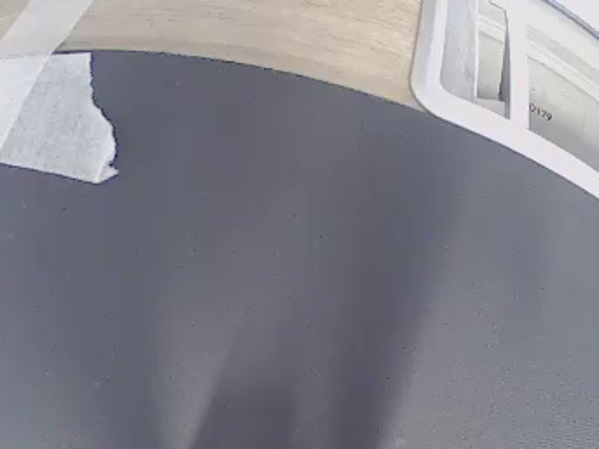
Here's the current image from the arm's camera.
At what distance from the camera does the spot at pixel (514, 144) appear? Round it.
Roughly 9 centimeters
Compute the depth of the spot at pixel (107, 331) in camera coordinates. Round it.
Roughly 8 centimeters
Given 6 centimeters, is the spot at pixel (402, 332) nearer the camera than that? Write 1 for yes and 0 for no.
0
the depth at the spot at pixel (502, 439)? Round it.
Roughly 8 centimeters
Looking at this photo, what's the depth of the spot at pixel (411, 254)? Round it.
Roughly 9 centimeters
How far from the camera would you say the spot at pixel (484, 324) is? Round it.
Roughly 8 centimeters
